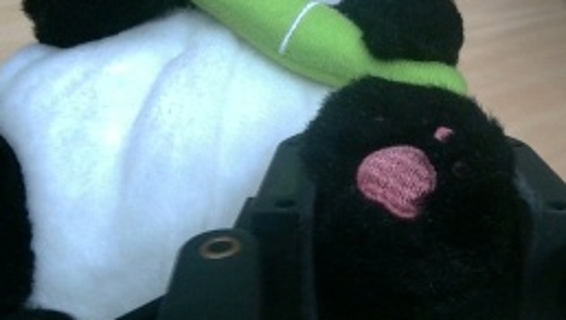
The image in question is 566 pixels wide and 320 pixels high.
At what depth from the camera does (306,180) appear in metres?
0.086

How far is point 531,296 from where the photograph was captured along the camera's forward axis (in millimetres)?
74

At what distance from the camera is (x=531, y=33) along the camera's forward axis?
25.0cm

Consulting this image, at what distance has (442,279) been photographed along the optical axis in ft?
0.238

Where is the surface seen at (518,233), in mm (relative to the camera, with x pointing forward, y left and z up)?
(76, -40, -13)

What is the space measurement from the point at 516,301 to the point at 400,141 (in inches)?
1.33

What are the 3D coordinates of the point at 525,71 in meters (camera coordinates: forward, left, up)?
(0.236, -0.129, 0.047)

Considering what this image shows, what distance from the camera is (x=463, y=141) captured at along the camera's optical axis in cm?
7.9

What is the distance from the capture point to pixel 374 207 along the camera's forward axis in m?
0.077

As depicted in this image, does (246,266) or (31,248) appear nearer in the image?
(246,266)

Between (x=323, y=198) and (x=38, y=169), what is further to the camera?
(x=38, y=169)

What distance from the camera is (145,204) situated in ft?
0.343

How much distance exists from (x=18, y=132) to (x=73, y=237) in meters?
0.027

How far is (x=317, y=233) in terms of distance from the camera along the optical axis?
0.080 m

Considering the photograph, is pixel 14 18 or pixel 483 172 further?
pixel 14 18
